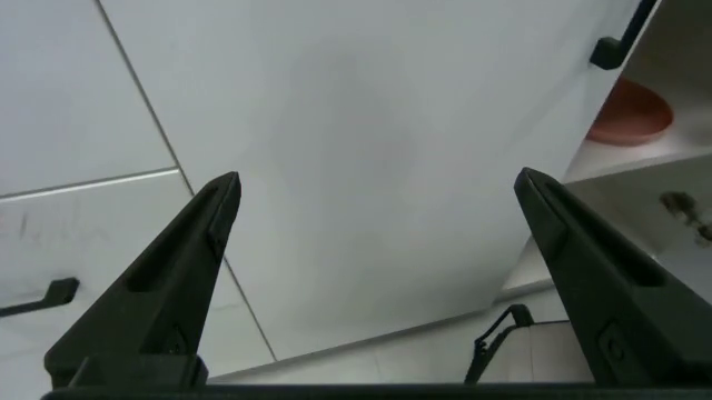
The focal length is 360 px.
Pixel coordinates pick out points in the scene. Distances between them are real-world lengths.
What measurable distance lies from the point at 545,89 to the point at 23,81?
0.336m

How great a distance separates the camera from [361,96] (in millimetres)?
240

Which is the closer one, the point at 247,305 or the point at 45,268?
the point at 45,268

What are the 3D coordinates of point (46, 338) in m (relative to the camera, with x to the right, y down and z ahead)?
(-0.292, 0.124, 0.342)

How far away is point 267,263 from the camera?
1.118 feet

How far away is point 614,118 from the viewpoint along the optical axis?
17.72 inches

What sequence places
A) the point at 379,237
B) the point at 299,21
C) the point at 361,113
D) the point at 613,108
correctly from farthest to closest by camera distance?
the point at 613,108, the point at 379,237, the point at 361,113, the point at 299,21

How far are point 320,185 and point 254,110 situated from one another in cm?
8.4

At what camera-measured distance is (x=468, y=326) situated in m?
0.664

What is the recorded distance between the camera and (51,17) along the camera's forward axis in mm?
168

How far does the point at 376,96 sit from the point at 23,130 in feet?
0.684

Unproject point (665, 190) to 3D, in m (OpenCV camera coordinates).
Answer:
(0.542, -0.031, 0.614)

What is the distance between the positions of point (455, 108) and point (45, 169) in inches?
10.90

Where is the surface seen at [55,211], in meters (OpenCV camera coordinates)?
(-0.203, 0.002, 0.245)

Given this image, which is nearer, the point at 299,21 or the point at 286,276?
the point at 299,21

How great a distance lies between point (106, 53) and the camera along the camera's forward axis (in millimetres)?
185

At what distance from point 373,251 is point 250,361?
248mm

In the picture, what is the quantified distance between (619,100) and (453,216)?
309mm

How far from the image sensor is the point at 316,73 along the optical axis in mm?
220

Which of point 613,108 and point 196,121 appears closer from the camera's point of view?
point 196,121

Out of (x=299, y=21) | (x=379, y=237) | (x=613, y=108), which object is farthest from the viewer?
(x=613, y=108)

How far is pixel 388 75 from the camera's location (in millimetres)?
234

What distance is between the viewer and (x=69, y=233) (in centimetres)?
26.1
